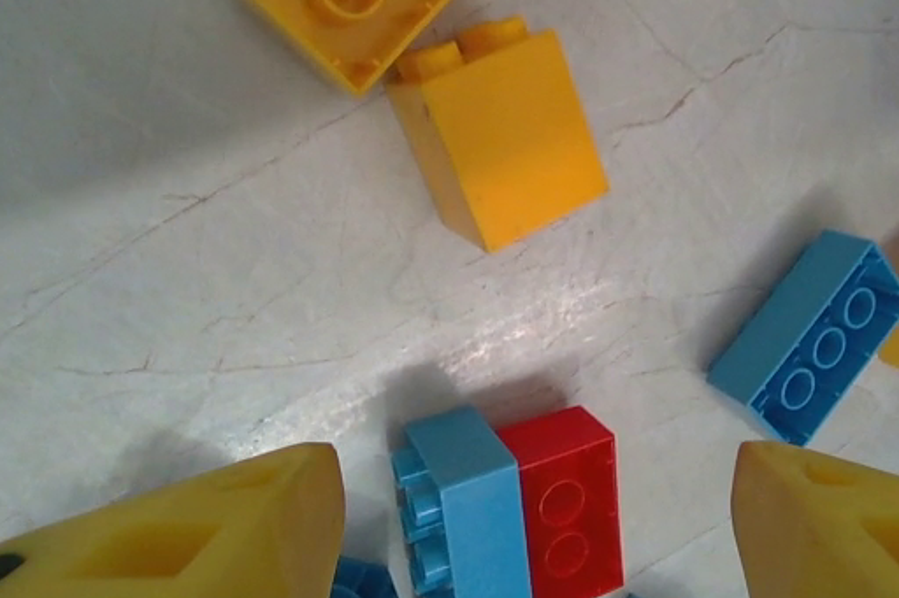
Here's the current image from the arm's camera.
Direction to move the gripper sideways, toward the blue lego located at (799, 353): right.
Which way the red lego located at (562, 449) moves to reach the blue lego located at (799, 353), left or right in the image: right.
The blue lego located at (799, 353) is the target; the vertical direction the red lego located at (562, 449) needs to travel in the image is up.
